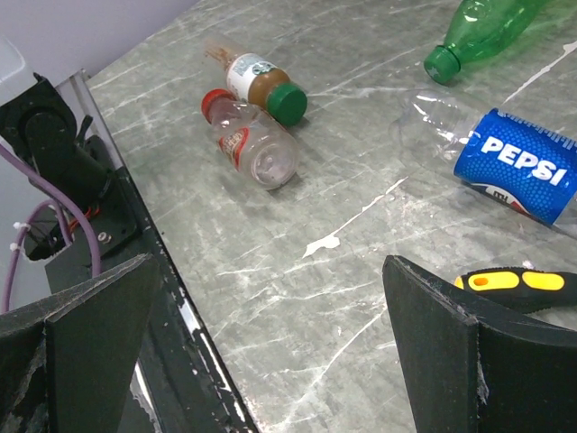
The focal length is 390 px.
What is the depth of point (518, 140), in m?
0.267
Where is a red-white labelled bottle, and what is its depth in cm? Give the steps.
Location: (258, 146)
Opposite edges: (228, 157), (268, 114)
Span in the image = sqrt((268 - 228)^2 + (157 - 114)^2) = 59 px
Real span ≈ 5.6 cm
Distance = focal length * real span / span in the image = 390 * 5.6 / 59 = 37.0 cm
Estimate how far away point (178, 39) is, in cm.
59.8
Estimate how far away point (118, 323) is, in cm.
11.6
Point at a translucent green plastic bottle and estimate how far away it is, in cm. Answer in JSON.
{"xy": [489, 23], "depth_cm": 34.6}
